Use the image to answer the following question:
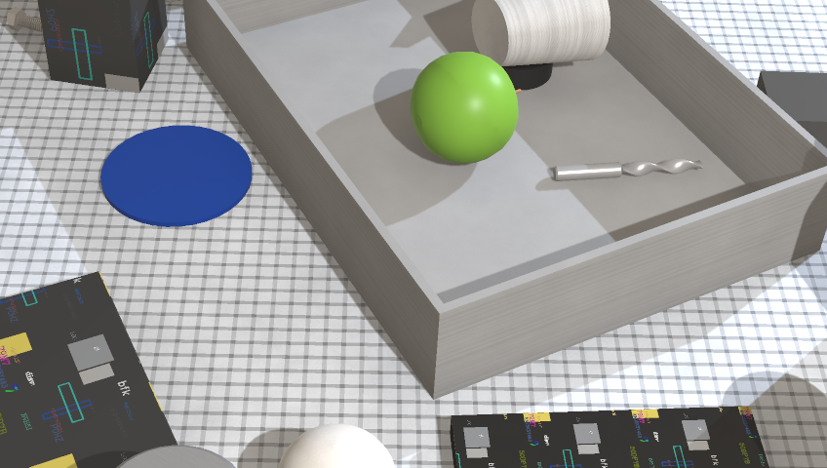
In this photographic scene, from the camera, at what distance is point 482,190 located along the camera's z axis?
1.01 meters

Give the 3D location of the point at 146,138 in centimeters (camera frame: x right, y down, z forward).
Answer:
(-19.1, -6.8, 103.2)

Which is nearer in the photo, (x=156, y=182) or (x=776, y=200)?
(x=776, y=200)

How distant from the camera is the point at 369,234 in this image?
2.895ft

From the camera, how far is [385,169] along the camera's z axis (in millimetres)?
1020

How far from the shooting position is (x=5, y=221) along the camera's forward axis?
0.97 meters

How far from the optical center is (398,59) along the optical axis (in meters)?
1.12

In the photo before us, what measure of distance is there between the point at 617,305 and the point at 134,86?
407 millimetres

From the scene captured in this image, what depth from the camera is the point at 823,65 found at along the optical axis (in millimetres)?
1137

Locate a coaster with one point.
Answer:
(176,175)

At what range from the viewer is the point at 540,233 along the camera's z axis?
3.205 feet

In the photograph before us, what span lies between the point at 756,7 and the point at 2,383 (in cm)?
69.8

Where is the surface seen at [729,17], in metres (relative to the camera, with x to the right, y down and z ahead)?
(0.260, -0.178, 1.182)

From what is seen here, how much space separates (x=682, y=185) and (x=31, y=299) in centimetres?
45.4

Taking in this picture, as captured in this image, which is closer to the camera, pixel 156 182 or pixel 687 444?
pixel 687 444

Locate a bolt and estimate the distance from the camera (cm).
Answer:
[22, 20], 112.1 cm

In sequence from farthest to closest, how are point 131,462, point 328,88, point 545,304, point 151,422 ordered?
point 328,88
point 545,304
point 151,422
point 131,462

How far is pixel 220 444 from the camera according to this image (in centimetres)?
83.8

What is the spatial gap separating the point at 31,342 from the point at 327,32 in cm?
40.9
